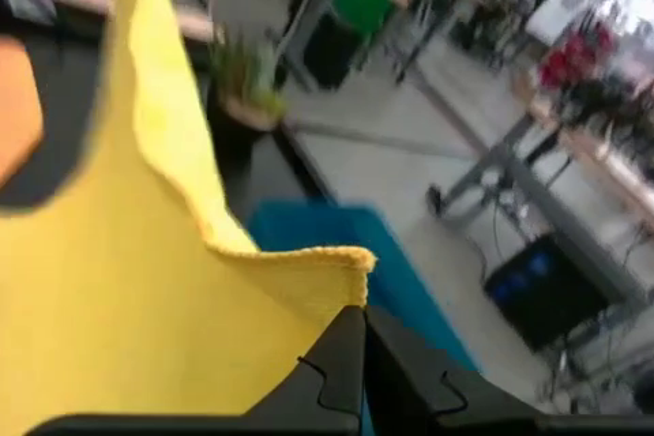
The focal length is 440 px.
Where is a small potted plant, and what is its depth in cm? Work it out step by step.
Pixel: (244, 101)
Edges: (245, 41), (245, 161)
Apparent span = 161 − 41 = 120 px
Actual span ≈ 14.7 cm
Depth = focal length × actual span / apparent span = 440 × 14.7 / 120 = 53.9 cm
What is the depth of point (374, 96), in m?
3.446
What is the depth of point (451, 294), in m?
2.336
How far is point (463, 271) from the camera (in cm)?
254.3
